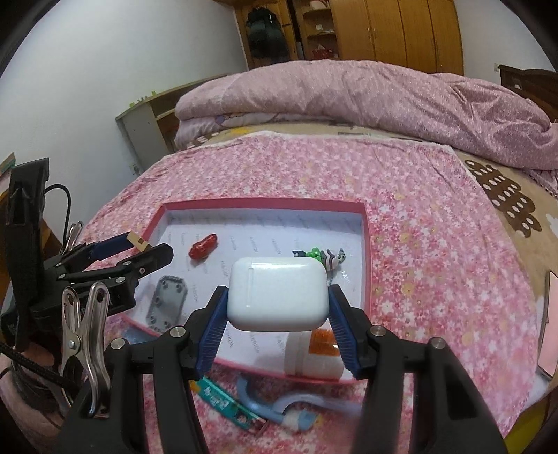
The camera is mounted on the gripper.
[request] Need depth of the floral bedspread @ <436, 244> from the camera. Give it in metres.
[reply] About 0.182 m
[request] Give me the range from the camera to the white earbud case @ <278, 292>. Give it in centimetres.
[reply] About 10.6 cm
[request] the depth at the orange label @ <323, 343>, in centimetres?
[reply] About 13.4 cm
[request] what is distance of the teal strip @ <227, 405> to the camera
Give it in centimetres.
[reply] About 13.8 cm
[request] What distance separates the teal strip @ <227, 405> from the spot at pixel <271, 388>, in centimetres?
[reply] About 4.3 cm
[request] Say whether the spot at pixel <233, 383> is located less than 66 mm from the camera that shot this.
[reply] No
